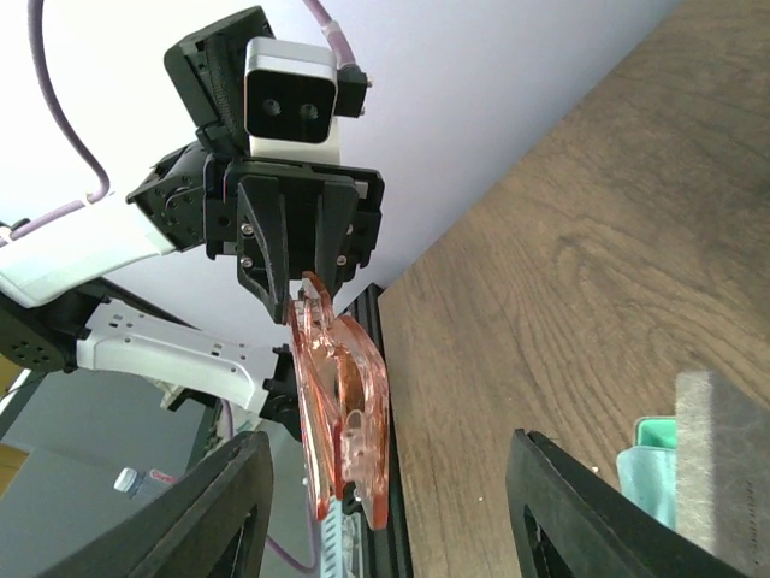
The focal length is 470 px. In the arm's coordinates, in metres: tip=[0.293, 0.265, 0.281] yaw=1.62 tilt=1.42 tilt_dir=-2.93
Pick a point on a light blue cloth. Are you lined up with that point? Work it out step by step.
Light blue cloth: at (645, 469)
Where the gripper would land, going straight down: below the picture
Gap right in the picture ~ -0.022 m
Gap up in the picture ~ 0.115 m
Picture right, in the arm's axes = (cos(yaw), sin(yaw)) = (cos(1.62), sin(1.62)) = (-0.049, 0.999)
Picture up, in the arm's axes = (-sin(yaw), cos(yaw)) = (-0.999, -0.049)
Move = gap right * picture right + gap up * picture up = -0.022 * (-0.049, 0.999) + 0.115 * (-0.999, -0.049) = (-0.114, -0.028) m
Target = tip + move = (0.293, 0.265) + (-0.114, -0.028) = (0.179, 0.237) m
Distance to move = sqrt((-0.114)**2 + (-0.028)**2) = 0.117 m
Lined up (within 0.02 m)? 0.117 >= 0.02, so no
